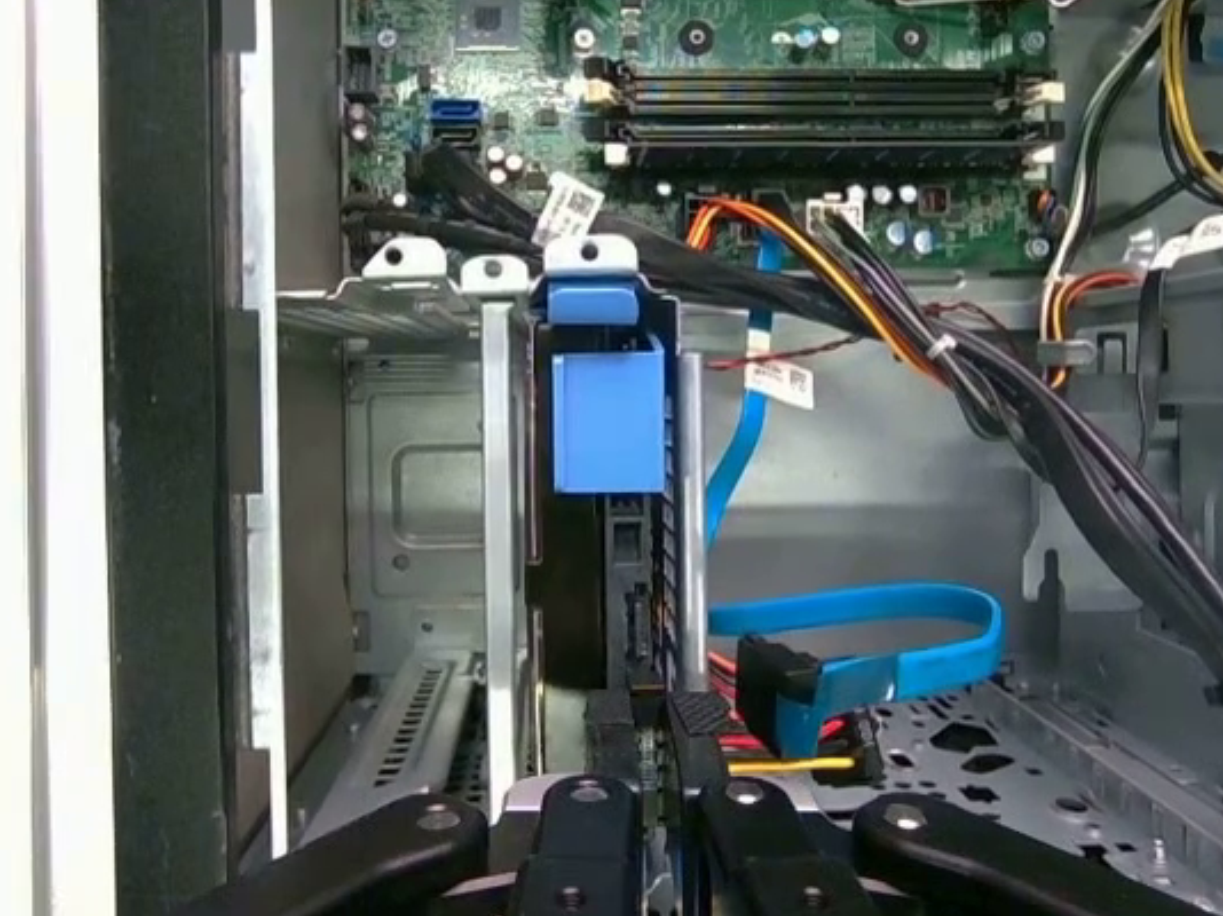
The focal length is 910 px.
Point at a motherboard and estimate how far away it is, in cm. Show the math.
Location: (646, 12)
Endpoints: (344, 48), (1050, 48)
Apparent size = 1050 - 344 = 706 px
Real size ≈ 24.5 cm
Distance = focal length × real size / apparent size = 910 × 24.5 / 706 = 31.6 cm
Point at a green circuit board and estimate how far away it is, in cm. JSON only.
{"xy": [452, 17], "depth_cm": 31.0}
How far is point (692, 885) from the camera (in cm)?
11.5
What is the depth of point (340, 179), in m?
0.300
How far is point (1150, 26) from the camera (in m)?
0.311
